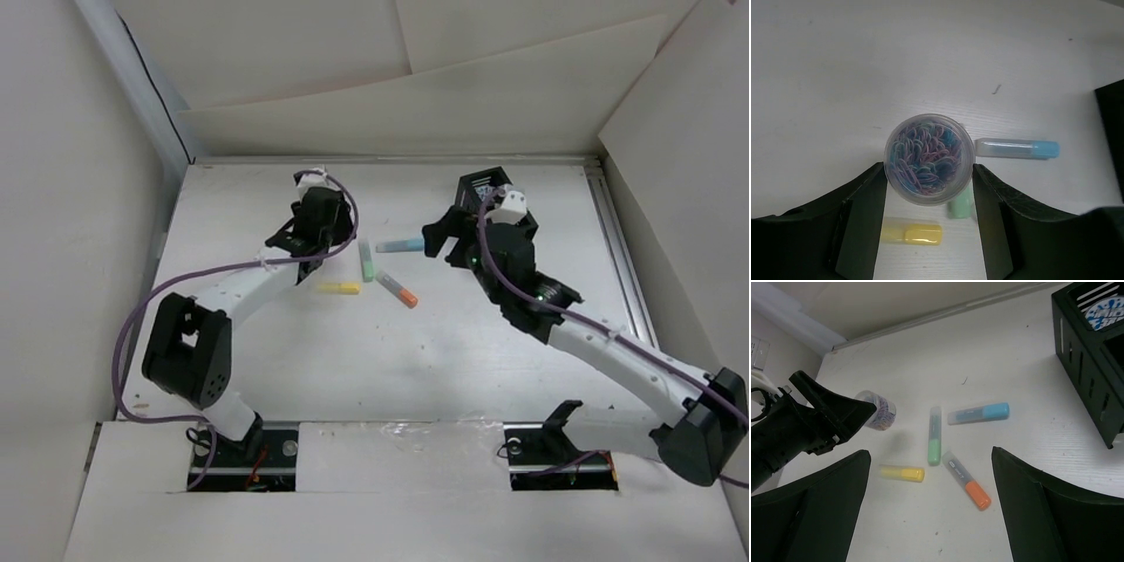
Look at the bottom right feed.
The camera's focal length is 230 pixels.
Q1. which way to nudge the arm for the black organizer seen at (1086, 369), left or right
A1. right

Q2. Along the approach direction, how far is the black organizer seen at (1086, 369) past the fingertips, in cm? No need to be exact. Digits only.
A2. 15

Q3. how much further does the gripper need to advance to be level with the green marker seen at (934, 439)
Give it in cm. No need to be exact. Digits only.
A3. 18

